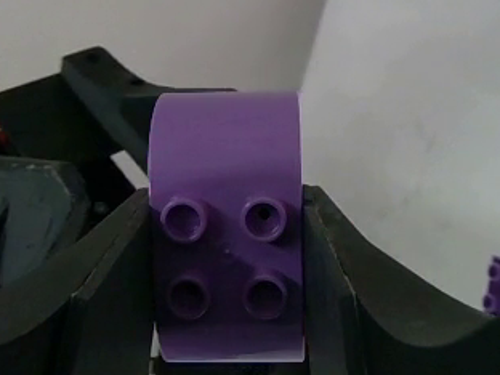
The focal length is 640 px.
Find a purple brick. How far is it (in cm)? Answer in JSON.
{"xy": [225, 151], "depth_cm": 13.0}
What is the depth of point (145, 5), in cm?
73.4
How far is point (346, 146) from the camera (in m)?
0.599
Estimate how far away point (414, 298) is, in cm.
8.0
